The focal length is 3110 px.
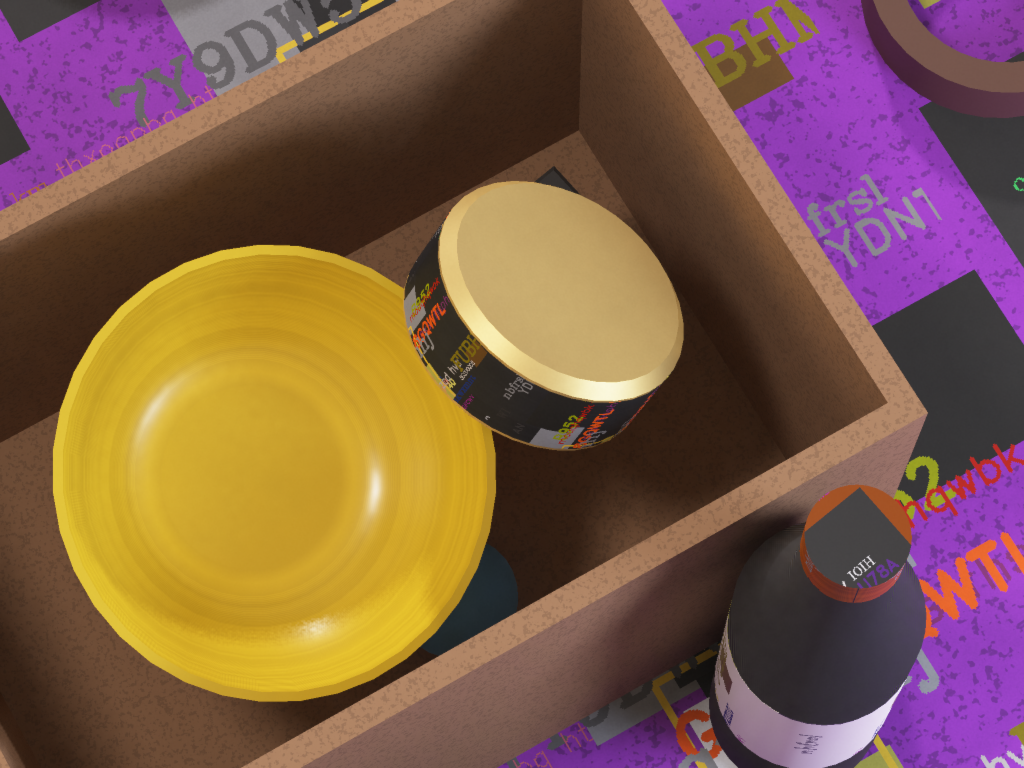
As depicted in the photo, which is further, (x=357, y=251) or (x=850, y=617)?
(x=357, y=251)

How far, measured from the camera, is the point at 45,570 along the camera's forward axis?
3.619 ft

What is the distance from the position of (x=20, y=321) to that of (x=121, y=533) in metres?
0.098

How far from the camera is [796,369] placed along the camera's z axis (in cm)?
103.0

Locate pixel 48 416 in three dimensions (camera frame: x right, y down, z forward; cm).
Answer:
(-16.7, 1.2, 112.0)

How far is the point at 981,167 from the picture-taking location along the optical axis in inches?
45.26

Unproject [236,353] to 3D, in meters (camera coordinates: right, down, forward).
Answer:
(-0.088, -0.010, 0.992)

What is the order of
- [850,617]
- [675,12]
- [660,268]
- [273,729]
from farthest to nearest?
[675,12] > [273,729] > [660,268] > [850,617]

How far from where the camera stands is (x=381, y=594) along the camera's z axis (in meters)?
0.989

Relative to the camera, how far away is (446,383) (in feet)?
3.124

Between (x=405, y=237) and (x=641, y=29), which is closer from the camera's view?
(x=641, y=29)

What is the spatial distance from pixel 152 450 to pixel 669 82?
0.202 meters

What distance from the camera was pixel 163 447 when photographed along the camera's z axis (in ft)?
3.227

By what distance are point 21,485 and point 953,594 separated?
33.4 cm

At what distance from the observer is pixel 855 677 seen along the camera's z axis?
935mm

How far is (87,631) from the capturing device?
109.6 centimetres

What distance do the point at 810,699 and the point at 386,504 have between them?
0.504 ft

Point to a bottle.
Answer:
(819, 636)
